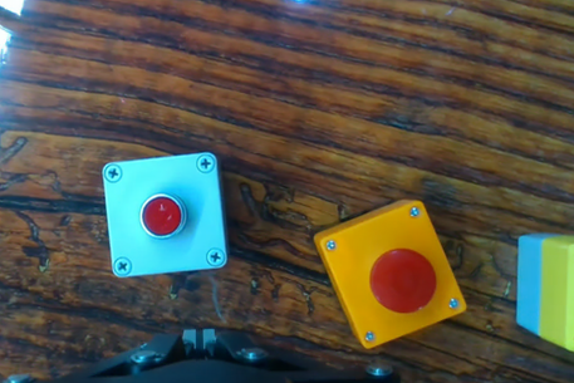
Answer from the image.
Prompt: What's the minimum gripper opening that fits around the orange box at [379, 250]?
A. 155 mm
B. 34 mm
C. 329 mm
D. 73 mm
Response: D

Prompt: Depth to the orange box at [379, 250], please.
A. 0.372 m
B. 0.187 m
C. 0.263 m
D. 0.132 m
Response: A

